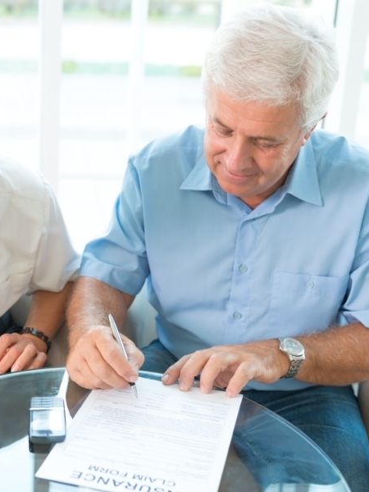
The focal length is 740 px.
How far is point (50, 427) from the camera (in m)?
1.317
